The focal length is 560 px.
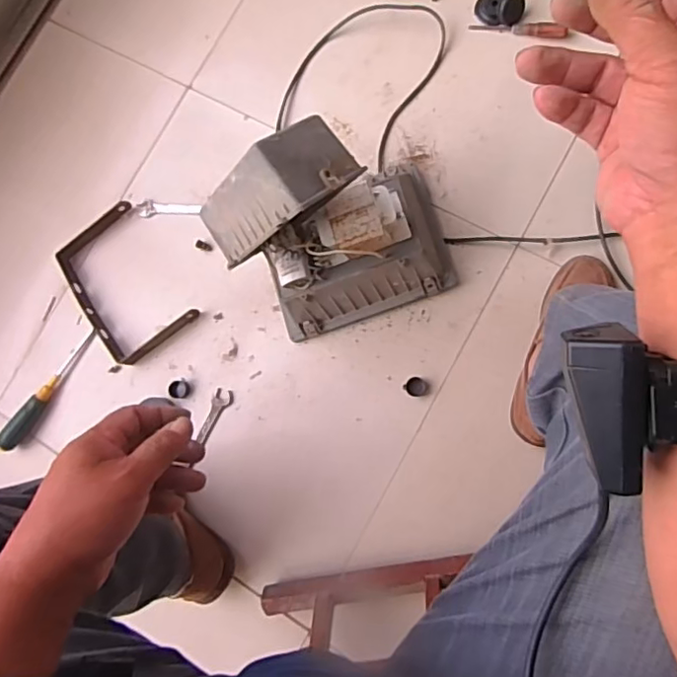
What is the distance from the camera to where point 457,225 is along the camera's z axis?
786 mm

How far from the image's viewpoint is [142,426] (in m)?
0.439

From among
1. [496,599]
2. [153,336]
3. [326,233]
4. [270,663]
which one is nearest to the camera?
[496,599]

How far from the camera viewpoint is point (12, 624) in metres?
0.339

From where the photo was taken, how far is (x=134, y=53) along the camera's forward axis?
92.4 centimetres

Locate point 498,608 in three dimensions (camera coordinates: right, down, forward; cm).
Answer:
(10.1, 16.5, 34.8)

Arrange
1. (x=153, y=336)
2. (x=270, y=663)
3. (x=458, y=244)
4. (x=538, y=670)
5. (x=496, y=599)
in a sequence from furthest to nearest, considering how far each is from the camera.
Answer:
(x=153, y=336) > (x=458, y=244) > (x=270, y=663) > (x=496, y=599) > (x=538, y=670)

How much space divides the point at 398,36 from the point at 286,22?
18.3cm

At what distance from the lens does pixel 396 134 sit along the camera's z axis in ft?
2.687

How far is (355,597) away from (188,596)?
21.4 centimetres

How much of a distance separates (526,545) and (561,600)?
0.037 metres

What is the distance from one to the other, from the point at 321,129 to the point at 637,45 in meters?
0.406

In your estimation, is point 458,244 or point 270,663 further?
point 458,244

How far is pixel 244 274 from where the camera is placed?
33.56 inches

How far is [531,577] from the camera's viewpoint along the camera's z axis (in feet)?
1.093

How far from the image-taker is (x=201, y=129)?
2.940ft

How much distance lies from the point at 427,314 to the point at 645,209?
0.557 meters

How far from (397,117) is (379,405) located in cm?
42.8

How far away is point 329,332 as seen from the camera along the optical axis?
815mm

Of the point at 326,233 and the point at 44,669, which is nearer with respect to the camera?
the point at 44,669

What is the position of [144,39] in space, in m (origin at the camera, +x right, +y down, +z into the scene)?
(-0.312, -0.492, 0.924)

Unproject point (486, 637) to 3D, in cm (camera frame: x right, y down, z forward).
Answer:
(9.2, 18.1, 34.8)

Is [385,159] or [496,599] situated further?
[385,159]
